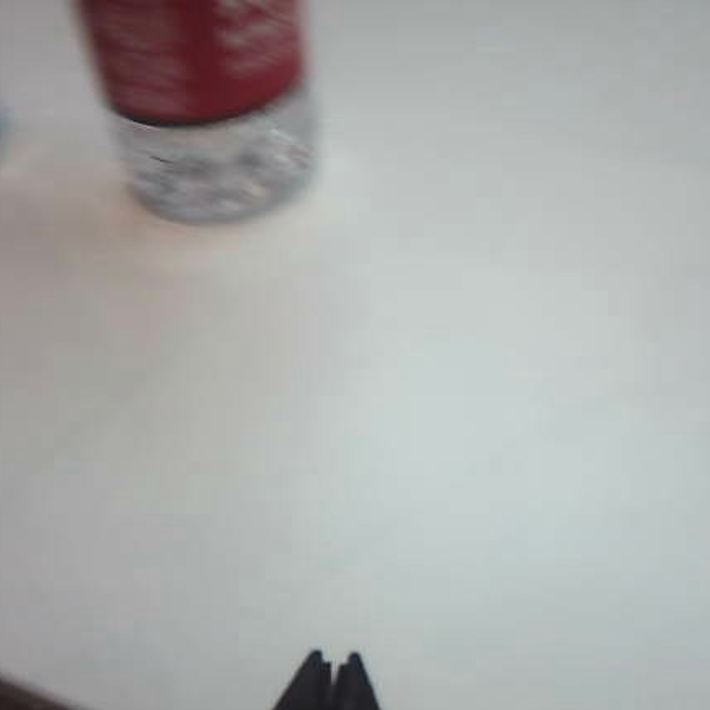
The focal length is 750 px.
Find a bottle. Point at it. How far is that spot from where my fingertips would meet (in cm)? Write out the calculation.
Where the fingertips would meet: at (336, 684), depth ≈ 9.6 cm
Bottle: at (201, 74), depth ≈ 20.0 cm
Forward = object depth - fingertip depth = 20.0 - 9.6 = 10.4 cm
Right of the fingertips ≈ -4.5 cm
Down from the fingertips ≈ -12.2 cm
Total distance = √(forward² + right² + down²) = √(10.4² + (-4.5)² + (-12.2)²) = 16.7 cm
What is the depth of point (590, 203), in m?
0.241
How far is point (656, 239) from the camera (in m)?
0.229
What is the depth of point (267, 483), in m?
0.178
